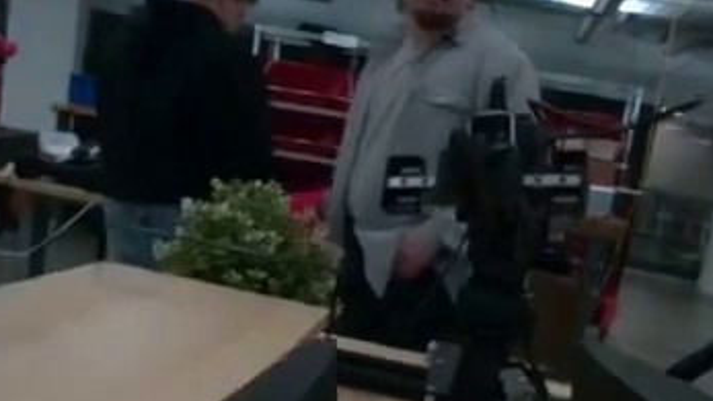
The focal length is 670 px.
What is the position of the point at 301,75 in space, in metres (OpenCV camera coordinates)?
(-0.364, -0.837, 4.635)

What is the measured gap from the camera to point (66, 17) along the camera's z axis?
497.6 centimetres

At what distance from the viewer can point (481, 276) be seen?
2.282ft

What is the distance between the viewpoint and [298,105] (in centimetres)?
427.6

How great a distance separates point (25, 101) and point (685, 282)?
16.342 feet

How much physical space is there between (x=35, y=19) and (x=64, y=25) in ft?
0.61

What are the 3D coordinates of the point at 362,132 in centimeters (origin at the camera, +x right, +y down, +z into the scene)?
(1.3, -11.5, 117.2)

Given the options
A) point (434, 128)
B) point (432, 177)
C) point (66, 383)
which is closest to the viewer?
point (66, 383)

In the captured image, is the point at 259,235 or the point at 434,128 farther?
the point at 434,128

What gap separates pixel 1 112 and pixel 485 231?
4.96m

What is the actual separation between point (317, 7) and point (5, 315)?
4.72 m

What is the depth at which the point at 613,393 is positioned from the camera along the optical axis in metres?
0.09

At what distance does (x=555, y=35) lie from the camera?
4.84 metres

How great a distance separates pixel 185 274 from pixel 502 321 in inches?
13.27

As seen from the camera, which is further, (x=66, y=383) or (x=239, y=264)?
(x=239, y=264)

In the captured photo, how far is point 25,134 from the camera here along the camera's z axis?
8.648 ft

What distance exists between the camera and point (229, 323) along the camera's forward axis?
0.44 m

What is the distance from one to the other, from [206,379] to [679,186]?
199.13 inches

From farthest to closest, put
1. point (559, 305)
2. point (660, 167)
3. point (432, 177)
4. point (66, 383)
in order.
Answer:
point (660, 167)
point (559, 305)
point (432, 177)
point (66, 383)

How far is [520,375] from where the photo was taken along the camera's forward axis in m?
0.76

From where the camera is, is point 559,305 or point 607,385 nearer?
point 607,385

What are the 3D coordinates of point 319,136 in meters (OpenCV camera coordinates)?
(-0.223, -0.393, 4.274)

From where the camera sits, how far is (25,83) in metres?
4.89
